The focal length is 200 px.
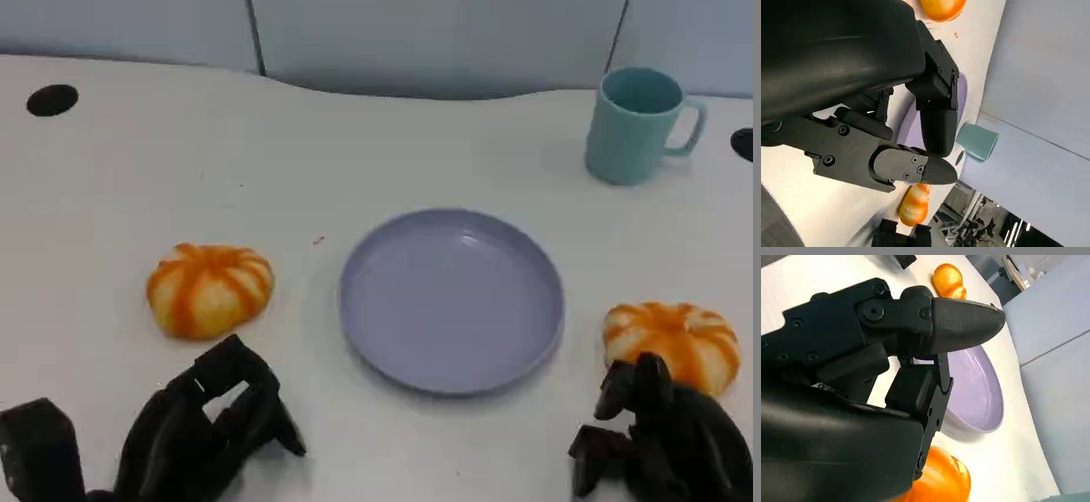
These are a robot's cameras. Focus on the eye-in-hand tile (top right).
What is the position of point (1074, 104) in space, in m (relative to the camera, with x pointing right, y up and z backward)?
(0.341, 0.046, -0.470)

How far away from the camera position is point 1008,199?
2.455 feet

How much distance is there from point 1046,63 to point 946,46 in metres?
0.293

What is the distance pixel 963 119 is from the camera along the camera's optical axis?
1.793 feet

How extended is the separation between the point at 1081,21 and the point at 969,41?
0.744ft

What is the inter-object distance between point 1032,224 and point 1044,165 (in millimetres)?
282

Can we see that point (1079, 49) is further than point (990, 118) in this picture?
No

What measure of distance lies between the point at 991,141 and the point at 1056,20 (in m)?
0.298

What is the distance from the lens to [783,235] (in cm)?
93.3

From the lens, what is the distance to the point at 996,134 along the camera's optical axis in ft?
1.738

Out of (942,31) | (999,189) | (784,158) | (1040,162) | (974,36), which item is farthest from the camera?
(999,189)

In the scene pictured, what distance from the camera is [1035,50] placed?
18.36 inches

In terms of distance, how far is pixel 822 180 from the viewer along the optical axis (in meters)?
0.199

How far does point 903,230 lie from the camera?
1.692 ft

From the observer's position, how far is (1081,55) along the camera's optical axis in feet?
1.369

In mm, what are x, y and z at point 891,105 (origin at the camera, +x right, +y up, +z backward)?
(-45, 24, -250)

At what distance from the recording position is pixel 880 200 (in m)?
0.330

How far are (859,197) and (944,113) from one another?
0.201m

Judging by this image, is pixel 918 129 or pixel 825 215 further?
pixel 918 129

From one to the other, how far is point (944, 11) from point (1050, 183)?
0.606 meters

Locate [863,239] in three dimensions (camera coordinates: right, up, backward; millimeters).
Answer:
(-108, -194, -336)

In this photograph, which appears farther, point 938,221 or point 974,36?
point 938,221

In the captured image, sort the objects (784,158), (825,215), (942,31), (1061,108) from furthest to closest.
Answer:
(1061,108) > (942,31) > (825,215) > (784,158)
